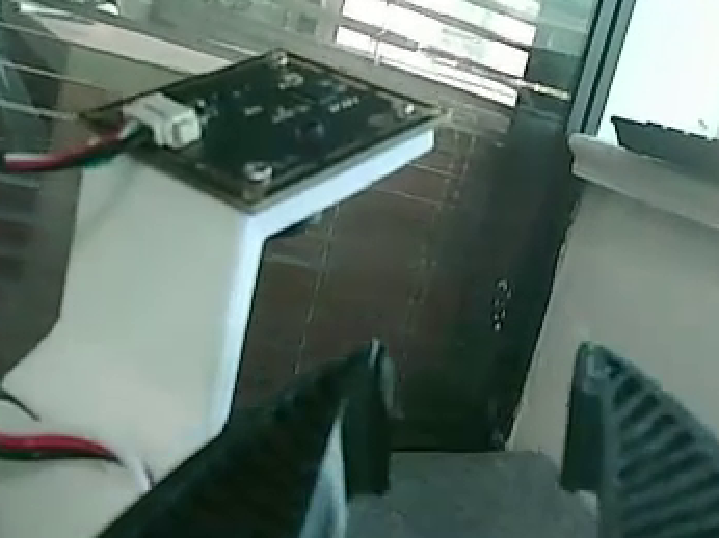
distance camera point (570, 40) 72.8 cm or so.
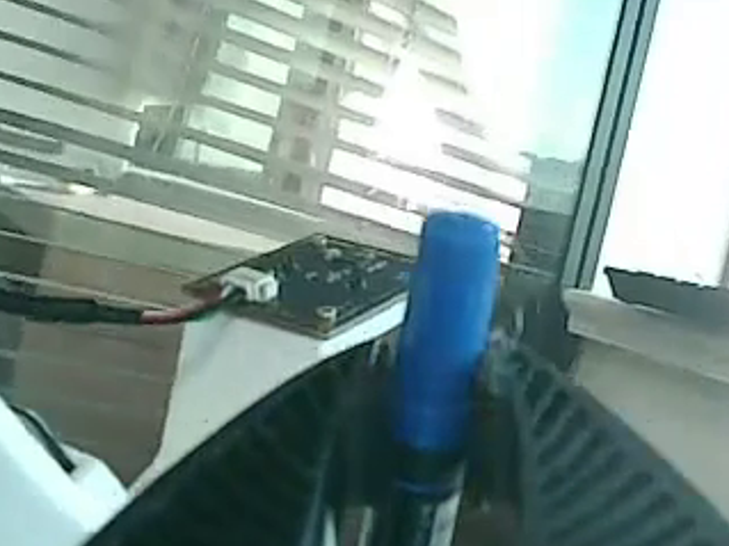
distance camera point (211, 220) 70.1 cm or so.
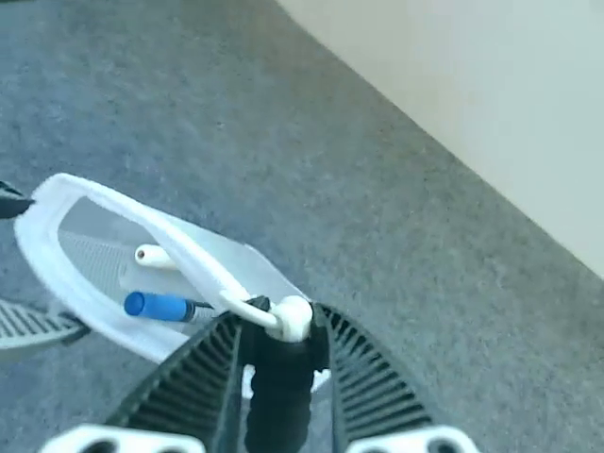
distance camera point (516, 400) 34.2 cm or so.
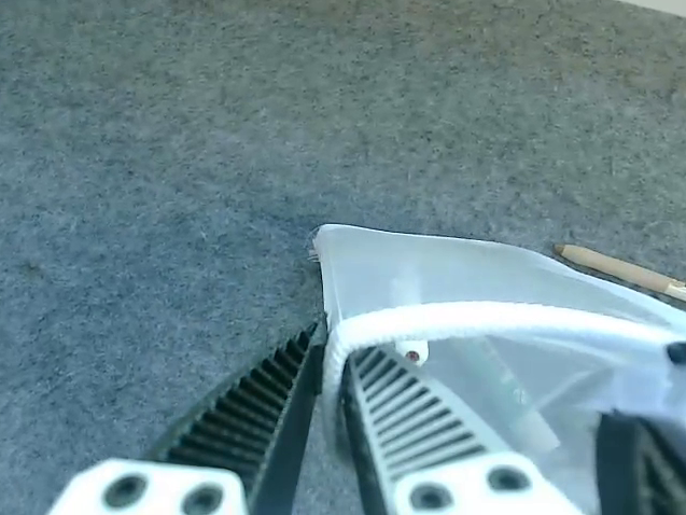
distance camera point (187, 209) 32.4 cm or so.
